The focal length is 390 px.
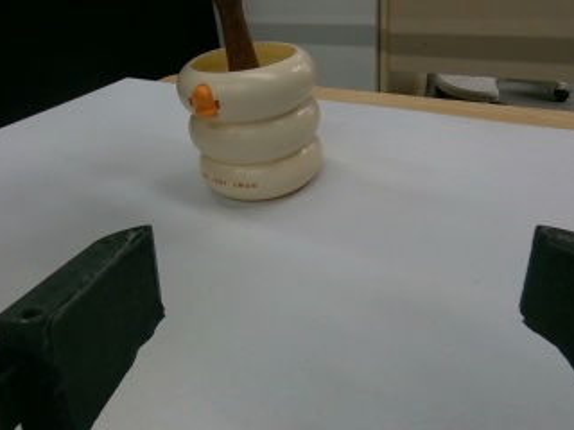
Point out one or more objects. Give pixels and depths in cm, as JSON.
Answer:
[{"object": "cup", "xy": [252, 122], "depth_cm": 26.9}, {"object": "brush handle", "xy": [234, 31], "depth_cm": 28.0}]

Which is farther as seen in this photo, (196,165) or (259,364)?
(196,165)

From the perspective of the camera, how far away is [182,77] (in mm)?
276

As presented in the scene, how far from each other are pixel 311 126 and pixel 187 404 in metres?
0.200

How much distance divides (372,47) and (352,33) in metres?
0.092

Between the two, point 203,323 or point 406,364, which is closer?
point 406,364

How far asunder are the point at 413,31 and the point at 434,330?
1404 mm

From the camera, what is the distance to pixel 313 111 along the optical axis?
292 mm

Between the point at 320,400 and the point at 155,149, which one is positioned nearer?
the point at 320,400

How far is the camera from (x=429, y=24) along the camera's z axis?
130.6 centimetres

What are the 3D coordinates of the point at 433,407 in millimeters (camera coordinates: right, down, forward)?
(63, 83, 164)

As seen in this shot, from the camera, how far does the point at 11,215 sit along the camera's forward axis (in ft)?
1.106

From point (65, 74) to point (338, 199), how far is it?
0.987 metres

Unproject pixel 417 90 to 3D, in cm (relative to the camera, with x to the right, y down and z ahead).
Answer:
(62.2, -59.5, 182.9)

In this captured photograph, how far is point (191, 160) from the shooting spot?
38.3 centimetres

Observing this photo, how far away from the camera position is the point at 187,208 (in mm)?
315

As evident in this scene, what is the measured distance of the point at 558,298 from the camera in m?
0.077

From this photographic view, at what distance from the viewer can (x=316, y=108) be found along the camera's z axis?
299mm
